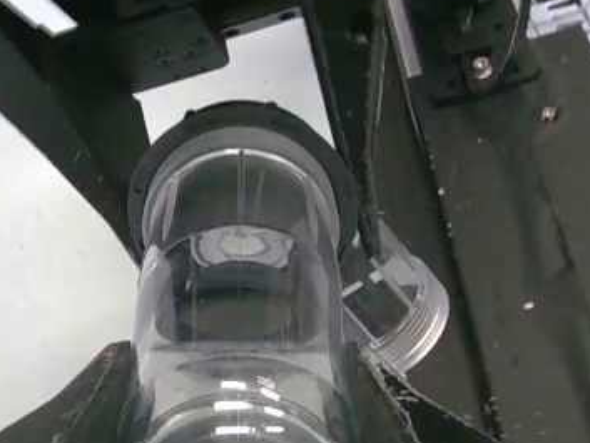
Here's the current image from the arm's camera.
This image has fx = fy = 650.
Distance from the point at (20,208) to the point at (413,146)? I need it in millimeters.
292 millimeters.
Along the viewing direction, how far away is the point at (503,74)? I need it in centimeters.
44.0 centimeters.
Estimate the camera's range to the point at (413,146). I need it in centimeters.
43.8 centimeters.
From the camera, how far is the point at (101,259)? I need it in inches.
17.4 inches.
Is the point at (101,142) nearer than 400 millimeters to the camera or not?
Yes.
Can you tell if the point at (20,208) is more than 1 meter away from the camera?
No.
